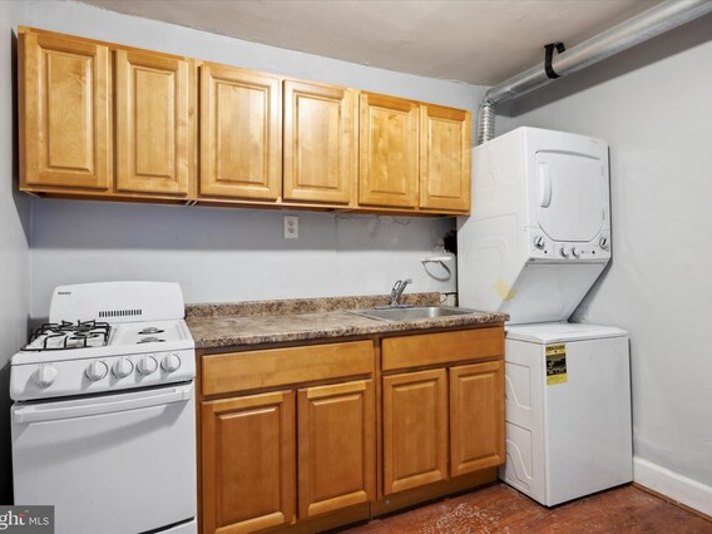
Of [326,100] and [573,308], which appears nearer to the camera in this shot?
[326,100]

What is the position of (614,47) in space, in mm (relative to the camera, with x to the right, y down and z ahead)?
(1354, -1150, 2206)

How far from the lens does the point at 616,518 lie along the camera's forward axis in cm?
202

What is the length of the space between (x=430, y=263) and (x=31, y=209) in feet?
7.31

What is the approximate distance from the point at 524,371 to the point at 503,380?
0.46ft

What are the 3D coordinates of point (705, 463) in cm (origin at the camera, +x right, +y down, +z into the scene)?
(170, 95, 204)

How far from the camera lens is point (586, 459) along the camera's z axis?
86.8 inches

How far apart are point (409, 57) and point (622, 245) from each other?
1.71 metres

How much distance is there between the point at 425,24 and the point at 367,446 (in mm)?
2173

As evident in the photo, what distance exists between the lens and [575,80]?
2.72 m

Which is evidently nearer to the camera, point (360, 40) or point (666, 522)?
point (666, 522)

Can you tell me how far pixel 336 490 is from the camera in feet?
6.31

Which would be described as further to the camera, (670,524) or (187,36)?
(187,36)

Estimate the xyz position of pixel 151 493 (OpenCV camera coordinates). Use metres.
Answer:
(-0.71, 0.79, 1.52)

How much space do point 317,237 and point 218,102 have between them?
93 cm

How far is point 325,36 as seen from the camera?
2412 mm

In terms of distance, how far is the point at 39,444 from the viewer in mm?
1390

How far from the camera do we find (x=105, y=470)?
4.81 feet

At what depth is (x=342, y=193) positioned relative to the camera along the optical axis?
7.58ft

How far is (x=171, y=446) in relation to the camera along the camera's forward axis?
5.10 feet

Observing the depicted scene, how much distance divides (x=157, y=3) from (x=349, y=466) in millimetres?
2370
